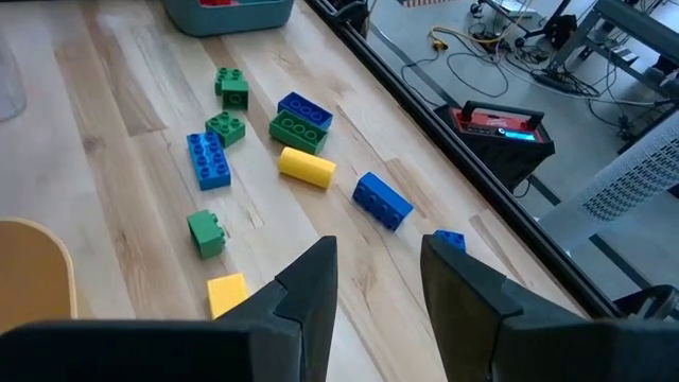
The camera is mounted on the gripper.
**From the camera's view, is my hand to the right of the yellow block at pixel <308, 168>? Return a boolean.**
true

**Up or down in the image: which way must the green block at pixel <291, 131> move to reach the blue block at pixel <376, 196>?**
down

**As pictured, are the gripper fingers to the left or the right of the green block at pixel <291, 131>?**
right

